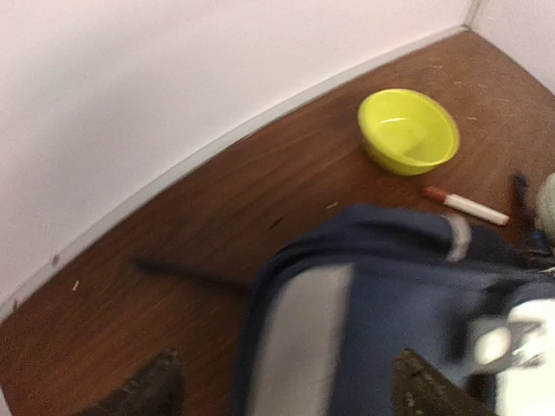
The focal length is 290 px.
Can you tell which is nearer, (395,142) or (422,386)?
(422,386)

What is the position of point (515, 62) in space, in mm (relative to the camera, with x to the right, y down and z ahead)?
(511, -342, 445)

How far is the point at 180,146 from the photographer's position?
32.6cm

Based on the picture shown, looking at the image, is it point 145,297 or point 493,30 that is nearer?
point 145,297

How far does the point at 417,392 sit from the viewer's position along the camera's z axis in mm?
77

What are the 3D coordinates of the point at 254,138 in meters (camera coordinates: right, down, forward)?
(-0.037, -0.097, 0.350)

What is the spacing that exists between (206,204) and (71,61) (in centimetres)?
20.1

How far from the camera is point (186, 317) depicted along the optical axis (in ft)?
0.862

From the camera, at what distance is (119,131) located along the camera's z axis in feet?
0.827

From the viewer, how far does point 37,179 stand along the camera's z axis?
215 mm

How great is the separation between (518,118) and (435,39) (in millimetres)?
228

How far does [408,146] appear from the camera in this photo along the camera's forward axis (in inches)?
12.99

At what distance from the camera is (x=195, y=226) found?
303mm

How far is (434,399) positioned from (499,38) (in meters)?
0.830

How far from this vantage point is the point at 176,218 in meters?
0.307

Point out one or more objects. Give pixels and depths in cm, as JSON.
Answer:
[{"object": "white marker", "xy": [464, 205], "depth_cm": 29.8}, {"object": "yellow bowl", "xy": [408, 130], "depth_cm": 33.7}]

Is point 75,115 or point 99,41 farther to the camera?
point 75,115

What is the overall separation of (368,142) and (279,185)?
0.358ft
